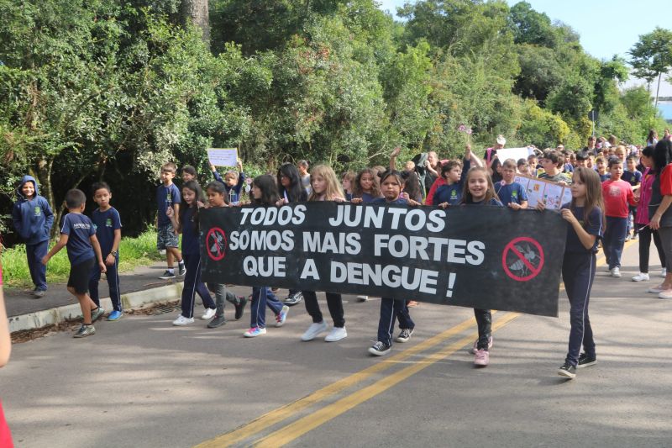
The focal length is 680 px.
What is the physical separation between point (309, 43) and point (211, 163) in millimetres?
9482

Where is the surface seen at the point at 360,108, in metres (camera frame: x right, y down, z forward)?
(0.75, -3.49, 20.50)

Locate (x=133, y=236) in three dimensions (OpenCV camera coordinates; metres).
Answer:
(-5.45, 0.34, 18.14)

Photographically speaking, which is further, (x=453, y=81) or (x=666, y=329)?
(x=453, y=81)

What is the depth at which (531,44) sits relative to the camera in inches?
2621

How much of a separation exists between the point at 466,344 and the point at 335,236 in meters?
1.70

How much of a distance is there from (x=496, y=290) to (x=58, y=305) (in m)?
5.79

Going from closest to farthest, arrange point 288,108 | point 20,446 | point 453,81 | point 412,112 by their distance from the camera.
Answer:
point 20,446
point 288,108
point 412,112
point 453,81

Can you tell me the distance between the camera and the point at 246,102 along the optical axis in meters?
18.6

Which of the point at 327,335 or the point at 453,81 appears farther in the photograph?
the point at 453,81

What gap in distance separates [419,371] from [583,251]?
1.72 m

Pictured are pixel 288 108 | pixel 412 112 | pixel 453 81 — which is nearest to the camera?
pixel 288 108

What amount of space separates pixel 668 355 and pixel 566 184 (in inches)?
124

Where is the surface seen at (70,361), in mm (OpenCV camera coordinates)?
(-2579, 1337, 6551)

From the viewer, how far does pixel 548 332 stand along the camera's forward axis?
7.10 m

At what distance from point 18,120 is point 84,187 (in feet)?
17.6

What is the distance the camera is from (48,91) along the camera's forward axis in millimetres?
12641

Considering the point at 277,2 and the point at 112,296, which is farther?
the point at 277,2

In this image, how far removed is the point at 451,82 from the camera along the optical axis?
1272 inches

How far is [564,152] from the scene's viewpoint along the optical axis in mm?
16859

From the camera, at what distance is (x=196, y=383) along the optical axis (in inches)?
223

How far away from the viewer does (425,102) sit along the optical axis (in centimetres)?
2822

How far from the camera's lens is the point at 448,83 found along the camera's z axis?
3216 cm
